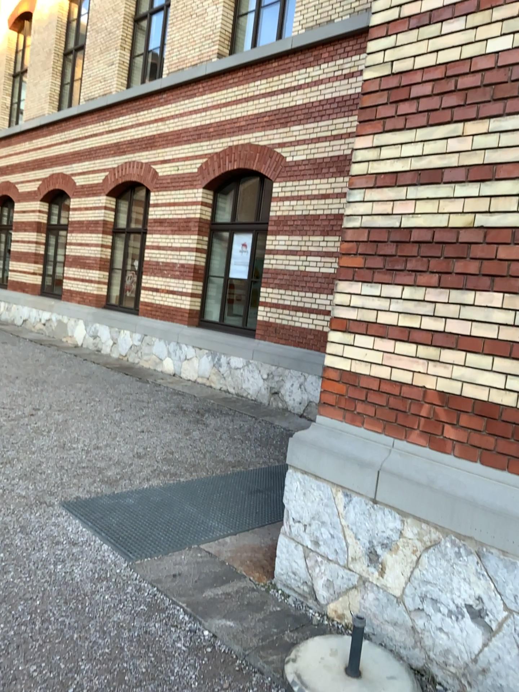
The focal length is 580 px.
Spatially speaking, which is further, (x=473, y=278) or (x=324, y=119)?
(x=324, y=119)

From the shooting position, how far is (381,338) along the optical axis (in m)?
2.99

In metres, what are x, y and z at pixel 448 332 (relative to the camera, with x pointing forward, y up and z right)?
(2.74, 0.03, 0.90)

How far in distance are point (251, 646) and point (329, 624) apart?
44cm

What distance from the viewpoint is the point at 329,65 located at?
3.34m

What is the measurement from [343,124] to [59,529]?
3.01m

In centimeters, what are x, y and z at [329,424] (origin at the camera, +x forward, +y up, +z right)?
(319, -48, 39)

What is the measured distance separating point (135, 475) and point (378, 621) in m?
2.57

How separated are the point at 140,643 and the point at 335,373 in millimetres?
1640

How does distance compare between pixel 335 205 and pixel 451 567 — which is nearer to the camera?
pixel 451 567

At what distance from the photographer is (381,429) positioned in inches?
117

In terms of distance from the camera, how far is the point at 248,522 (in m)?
4.12

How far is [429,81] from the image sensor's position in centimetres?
283

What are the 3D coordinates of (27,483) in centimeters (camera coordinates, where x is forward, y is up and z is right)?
(431, -109, -173)

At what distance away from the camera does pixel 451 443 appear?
270 cm

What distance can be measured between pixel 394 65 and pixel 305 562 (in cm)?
269

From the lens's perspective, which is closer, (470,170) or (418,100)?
(470,170)

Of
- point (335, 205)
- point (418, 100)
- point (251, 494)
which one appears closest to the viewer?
point (418, 100)

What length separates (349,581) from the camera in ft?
9.73

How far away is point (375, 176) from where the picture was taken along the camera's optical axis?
3051mm

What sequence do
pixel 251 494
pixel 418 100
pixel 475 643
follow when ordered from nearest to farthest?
pixel 475 643
pixel 418 100
pixel 251 494

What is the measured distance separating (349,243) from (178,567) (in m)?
2.10

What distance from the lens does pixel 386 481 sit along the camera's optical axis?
2.84 m
